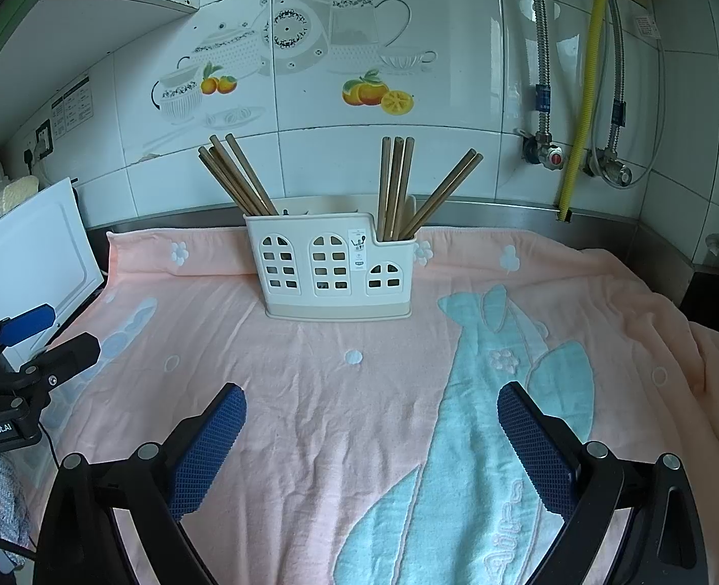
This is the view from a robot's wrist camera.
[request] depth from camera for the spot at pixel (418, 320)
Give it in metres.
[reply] 0.391 m
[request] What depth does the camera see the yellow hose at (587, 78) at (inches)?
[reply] 10.7 in
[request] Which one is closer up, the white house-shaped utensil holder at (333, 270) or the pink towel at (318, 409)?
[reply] the pink towel
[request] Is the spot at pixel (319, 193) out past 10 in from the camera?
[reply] yes
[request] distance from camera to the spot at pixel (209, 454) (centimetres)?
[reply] 7.8 cm
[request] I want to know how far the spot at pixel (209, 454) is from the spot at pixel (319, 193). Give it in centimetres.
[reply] 43.8 cm
